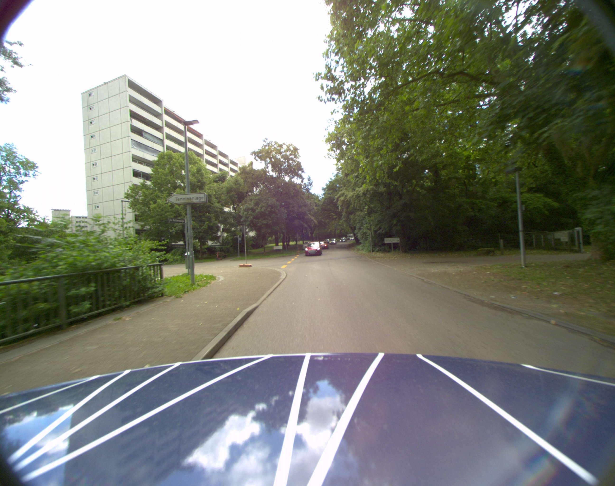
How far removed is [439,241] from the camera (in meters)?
19.2

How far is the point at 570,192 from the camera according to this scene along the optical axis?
8.21m

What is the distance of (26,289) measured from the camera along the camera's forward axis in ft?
11.3

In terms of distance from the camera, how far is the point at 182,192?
2748cm

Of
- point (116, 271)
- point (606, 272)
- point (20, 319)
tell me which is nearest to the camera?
point (20, 319)

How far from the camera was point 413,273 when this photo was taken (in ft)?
33.0

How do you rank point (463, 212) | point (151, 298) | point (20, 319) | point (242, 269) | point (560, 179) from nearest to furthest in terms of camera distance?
1. point (20, 319)
2. point (151, 298)
3. point (560, 179)
4. point (242, 269)
5. point (463, 212)

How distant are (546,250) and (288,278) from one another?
699 inches

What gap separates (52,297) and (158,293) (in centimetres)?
219

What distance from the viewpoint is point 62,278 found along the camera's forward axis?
404cm

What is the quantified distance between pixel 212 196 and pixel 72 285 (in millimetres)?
26795

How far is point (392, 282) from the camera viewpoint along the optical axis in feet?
27.4

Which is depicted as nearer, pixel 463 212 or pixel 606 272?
pixel 606 272

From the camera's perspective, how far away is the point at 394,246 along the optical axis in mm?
22905

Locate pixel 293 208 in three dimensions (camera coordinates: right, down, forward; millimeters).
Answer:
(-2135, -5251, 30550)

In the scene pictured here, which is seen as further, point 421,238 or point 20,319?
point 421,238

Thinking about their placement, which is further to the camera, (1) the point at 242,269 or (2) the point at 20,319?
(1) the point at 242,269

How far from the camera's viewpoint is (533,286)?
6264 millimetres

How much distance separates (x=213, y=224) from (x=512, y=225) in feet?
106

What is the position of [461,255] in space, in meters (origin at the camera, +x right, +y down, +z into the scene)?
(11.13, 0.77, 15.76)

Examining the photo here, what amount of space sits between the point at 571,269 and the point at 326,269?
9.48m

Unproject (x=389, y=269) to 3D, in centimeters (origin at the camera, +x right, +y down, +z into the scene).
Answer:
(436, 128, 1167)

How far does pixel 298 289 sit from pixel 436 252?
1528 centimetres
